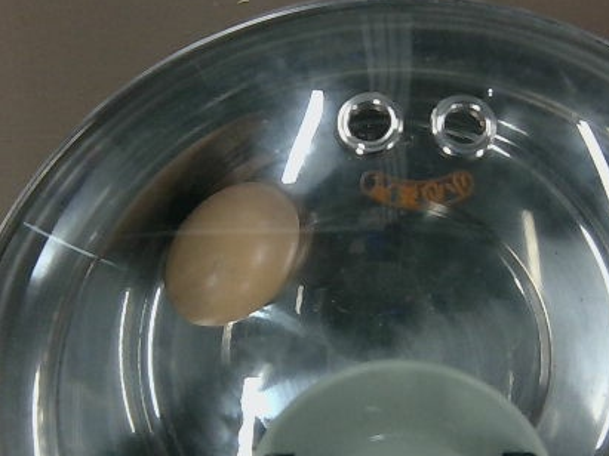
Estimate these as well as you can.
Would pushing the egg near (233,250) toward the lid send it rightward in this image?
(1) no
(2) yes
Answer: 2
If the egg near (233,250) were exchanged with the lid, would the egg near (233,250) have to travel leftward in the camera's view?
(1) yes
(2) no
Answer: 2
